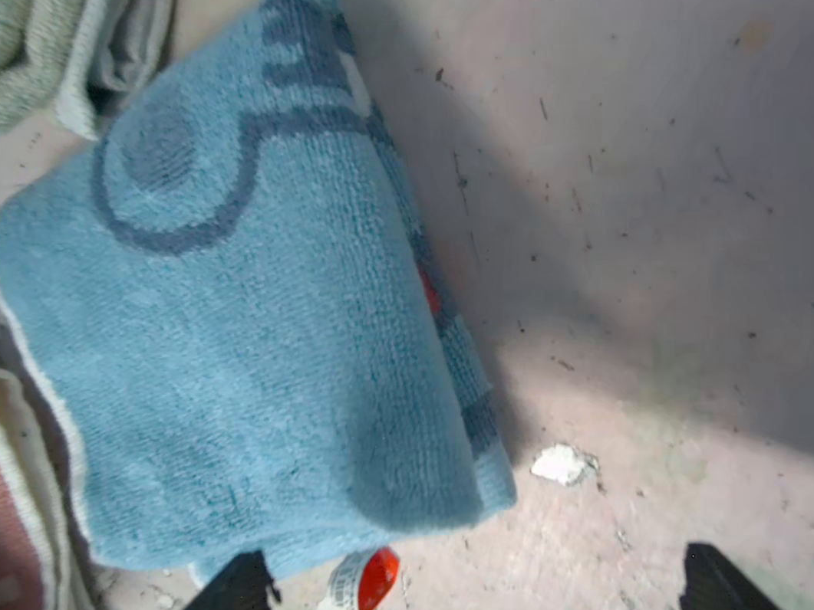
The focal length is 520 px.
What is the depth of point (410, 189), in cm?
13.8
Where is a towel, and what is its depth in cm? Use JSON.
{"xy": [242, 337], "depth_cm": 13.1}
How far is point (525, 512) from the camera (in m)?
0.140
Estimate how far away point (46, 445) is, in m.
0.200
